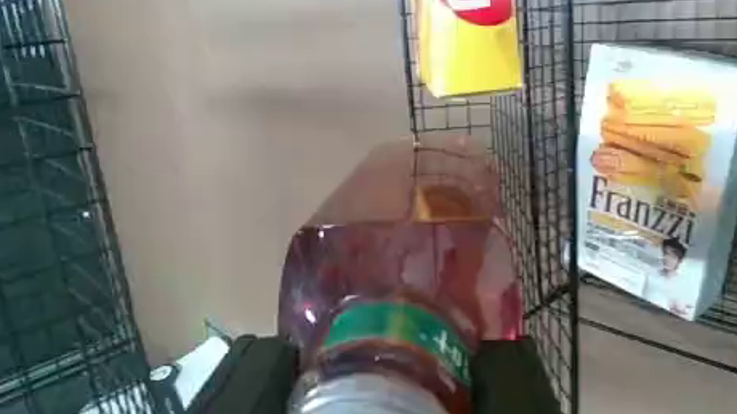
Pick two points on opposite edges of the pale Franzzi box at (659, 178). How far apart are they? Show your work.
Real span ≈ 15.7 cm
Edge pixels: (640, 297), (681, 52)
Span in pixels = √((681 - 640)² + (297 - 52)²) = 248 px
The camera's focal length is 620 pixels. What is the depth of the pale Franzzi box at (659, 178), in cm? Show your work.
Distance from the camera = focal length · real span / span in pixels = 620 · 15.7 / 248 = 39.2 cm
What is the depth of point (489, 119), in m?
0.52
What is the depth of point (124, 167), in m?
1.27
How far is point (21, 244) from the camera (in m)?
1.51
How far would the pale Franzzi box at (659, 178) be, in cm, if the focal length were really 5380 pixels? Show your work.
Distance from the camera = focal length · real span / span in pixels = 5380 · 15.7 / 248 = 340.6 cm
